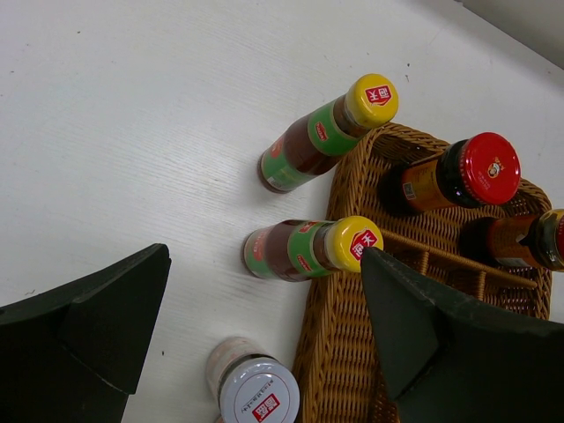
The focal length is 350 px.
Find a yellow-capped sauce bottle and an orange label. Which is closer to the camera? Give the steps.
Yellow-capped sauce bottle: pixel (315, 141), depth ≈ 26.6 cm
Orange label: pixel (419, 185), depth ≈ 35.7 cm
Compare the depths: 26.6 < 35.7
Closer to the camera: yellow-capped sauce bottle
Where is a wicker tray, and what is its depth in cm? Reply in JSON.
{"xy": [336, 365], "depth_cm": 37.8}
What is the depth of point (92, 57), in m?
0.345
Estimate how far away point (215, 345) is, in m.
0.347
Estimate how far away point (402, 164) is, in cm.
40.7
